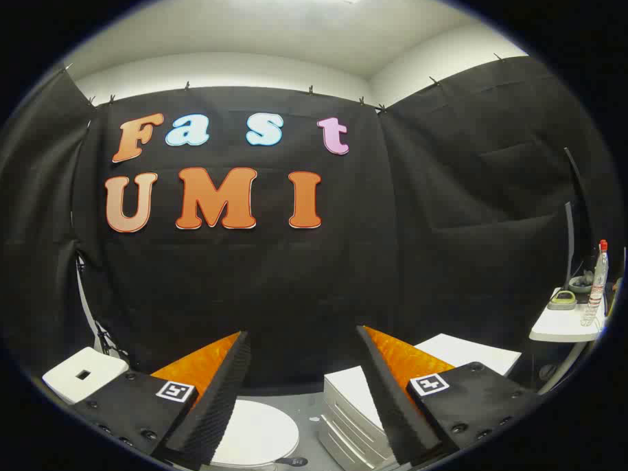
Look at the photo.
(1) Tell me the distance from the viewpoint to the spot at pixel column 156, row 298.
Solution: 36.4 in
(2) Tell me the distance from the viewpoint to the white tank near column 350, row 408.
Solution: 15.1 in
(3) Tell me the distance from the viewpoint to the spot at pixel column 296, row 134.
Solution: 50.6 in
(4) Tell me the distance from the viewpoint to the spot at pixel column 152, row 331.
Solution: 35.6 in
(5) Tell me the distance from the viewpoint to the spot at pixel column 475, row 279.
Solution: 38.7 in
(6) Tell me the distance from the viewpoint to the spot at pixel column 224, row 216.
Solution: 42.1 in
